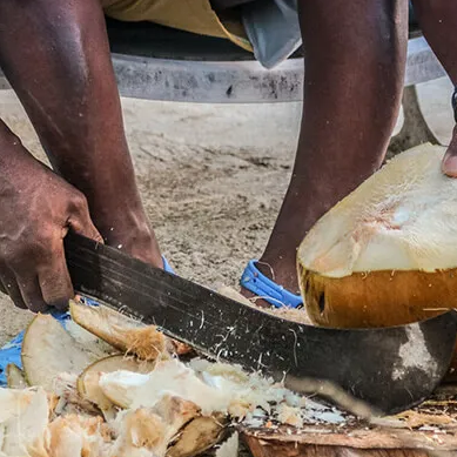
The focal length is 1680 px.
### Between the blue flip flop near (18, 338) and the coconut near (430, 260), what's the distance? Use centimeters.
42.3 centimeters

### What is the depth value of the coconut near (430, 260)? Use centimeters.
126.8 centimeters

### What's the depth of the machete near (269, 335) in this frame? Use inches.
51.2 inches

